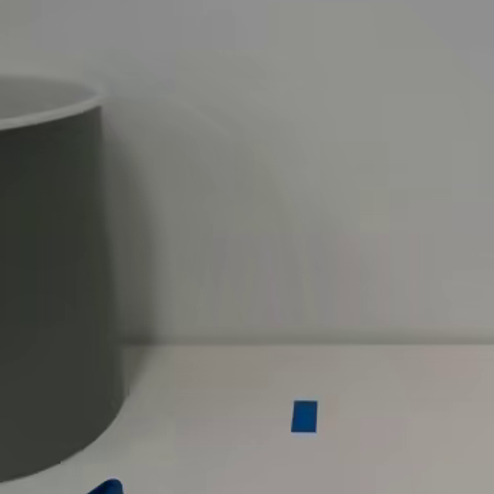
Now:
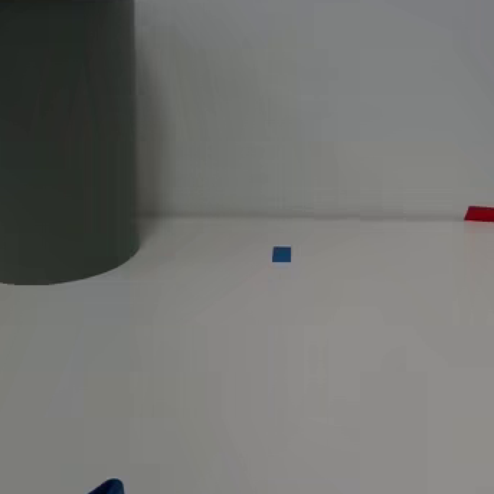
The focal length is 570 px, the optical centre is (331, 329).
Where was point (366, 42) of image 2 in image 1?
[418, 134]
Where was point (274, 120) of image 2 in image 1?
[296, 229]
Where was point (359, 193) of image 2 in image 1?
[404, 312]
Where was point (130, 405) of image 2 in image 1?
out of view
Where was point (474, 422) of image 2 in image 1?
out of view
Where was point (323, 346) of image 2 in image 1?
out of view
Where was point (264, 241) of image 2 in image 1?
[282, 387]
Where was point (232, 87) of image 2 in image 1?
[242, 191]
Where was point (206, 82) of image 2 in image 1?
[208, 186]
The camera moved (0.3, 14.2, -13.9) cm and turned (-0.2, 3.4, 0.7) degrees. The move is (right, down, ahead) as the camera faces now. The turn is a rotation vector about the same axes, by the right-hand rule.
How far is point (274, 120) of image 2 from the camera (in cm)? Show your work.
In image 1: (296, 229)
Lens distortion: small
Without the rotation = (296, 229) rotated by (0.2, -3.4, -0.7) degrees = (261, 227)
Shift in y = 227 - 120 = 107 px
Pixels from centre = 227 - 329 = -102 px
Depth = (focal length · move down - pixels from centre · move ahead) / shift = (570 · 14.2 - (-102) · (-13.9)) / 107 = (8094 - 1417.8) / 107 = 6676.2 / 107 = 62.4 cm
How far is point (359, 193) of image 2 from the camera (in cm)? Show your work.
In image 1: (404, 312)
Lens distortion: small
Without the rotation = (404, 312) rotated by (0.2, -3.4, -0.7) degrees = (370, 309)
Shift in y = 309 - 193 = 116 px
Pixels from centre = 309 - 329 = -20 px
Depth = (focal length · move down - pixels from centre · move ahead) / shift = (570 · 14.2 - (-20) · (-13.9)) / 116 = (8094 - 278) / 116 = 7816 / 116 = 67.4 cm
